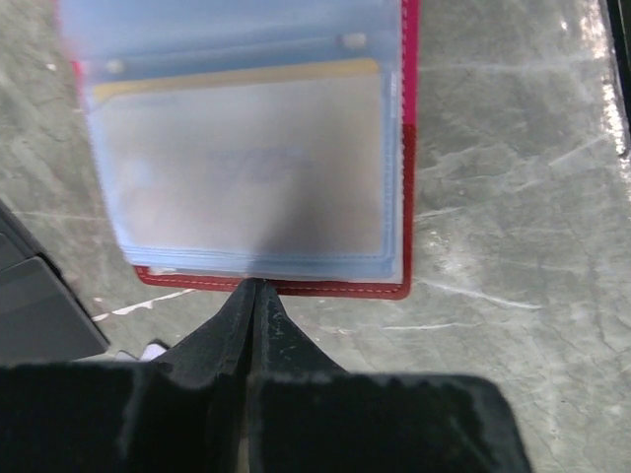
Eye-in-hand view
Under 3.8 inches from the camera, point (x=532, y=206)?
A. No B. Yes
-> A
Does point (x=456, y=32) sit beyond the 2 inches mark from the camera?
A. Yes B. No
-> A
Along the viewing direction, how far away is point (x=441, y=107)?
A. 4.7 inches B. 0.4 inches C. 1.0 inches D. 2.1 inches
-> A
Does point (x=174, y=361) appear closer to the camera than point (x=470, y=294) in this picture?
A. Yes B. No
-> A
